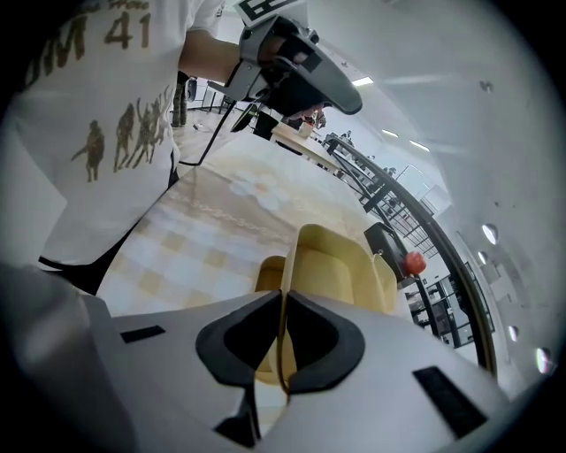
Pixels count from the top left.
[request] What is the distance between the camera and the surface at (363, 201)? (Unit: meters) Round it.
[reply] 2.72m.
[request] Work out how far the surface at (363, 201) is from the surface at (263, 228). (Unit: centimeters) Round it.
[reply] 309cm.
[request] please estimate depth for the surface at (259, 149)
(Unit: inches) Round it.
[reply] 22in.
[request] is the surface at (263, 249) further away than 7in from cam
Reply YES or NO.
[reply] YES.
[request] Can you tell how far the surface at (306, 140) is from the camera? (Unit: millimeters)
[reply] 1582mm.
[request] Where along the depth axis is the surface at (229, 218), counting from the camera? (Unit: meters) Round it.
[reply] 0.26m.
